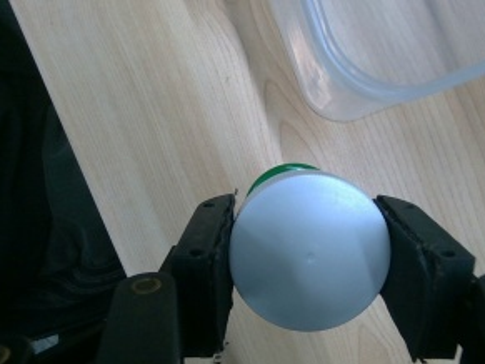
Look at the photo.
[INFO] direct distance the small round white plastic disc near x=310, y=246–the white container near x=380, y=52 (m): 0.195
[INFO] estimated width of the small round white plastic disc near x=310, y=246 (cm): 3.7
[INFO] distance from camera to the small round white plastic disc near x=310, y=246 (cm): 8.2
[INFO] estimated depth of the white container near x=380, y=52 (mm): 234
